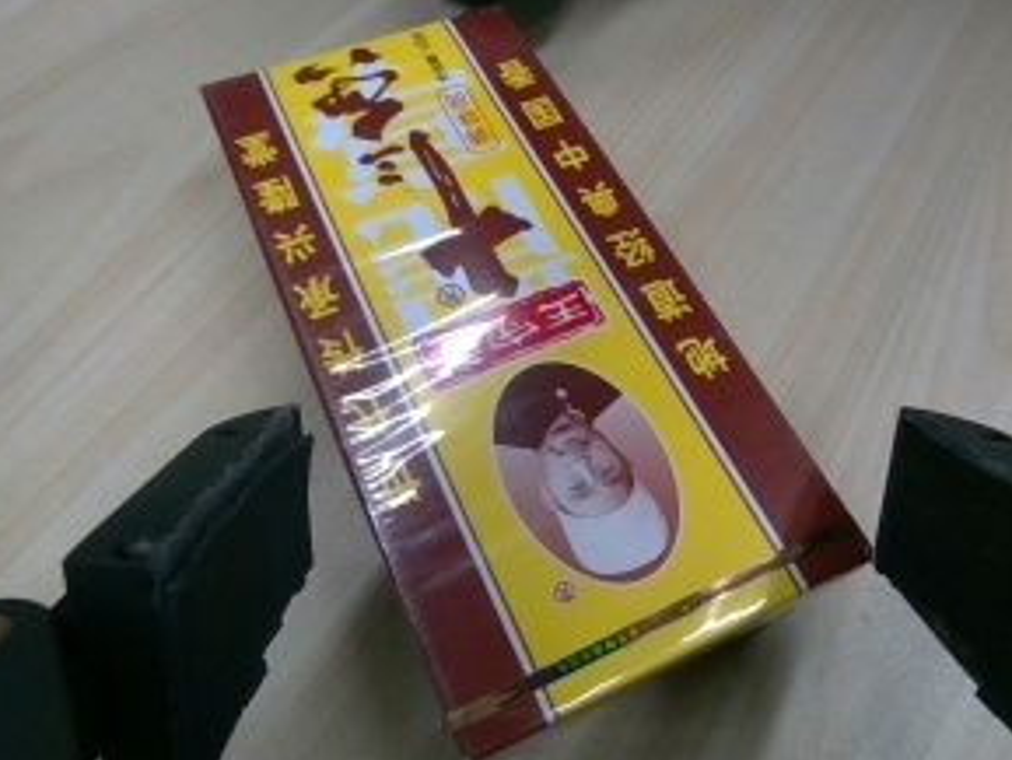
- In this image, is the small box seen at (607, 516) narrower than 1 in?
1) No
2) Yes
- 1
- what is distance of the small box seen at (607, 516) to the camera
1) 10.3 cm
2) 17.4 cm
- 1
